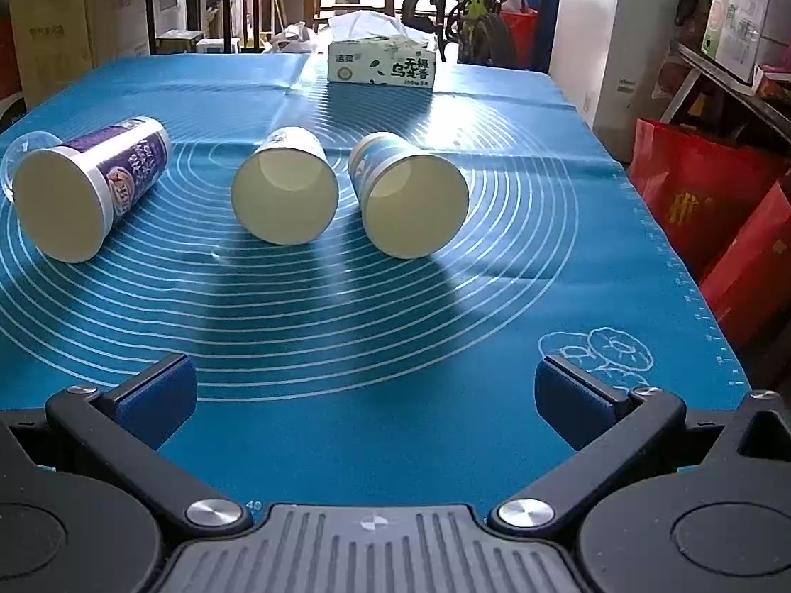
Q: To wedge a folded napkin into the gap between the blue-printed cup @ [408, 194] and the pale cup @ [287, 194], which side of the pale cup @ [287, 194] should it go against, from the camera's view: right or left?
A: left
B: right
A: B
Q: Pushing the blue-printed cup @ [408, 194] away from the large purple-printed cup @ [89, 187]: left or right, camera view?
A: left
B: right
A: B
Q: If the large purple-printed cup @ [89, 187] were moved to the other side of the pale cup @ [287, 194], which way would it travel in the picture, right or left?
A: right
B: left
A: A
